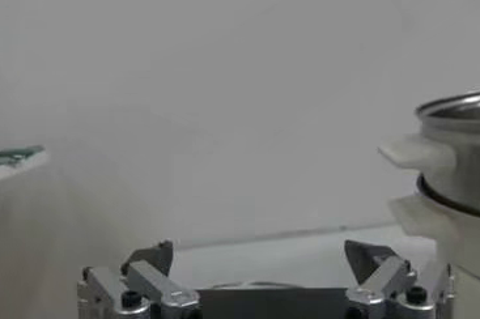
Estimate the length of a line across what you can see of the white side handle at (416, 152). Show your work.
Actual span ≈ 6.6 cm
Endpoints: (382, 145), (455, 161)
Span in the image = √((455 - 382)² + (161 - 145)²) = 75 px
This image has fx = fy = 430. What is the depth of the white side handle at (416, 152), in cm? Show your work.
Depth = focal length · actual span / span in the image = 430 · 6.6 / 75 = 37.8 cm
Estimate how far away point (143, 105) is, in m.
0.729
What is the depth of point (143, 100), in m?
0.727
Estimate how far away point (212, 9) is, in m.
0.694
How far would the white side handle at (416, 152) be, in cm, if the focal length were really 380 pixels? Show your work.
Depth = focal length · actual span / span in the image = 380 · 6.6 / 75 = 33.4 cm
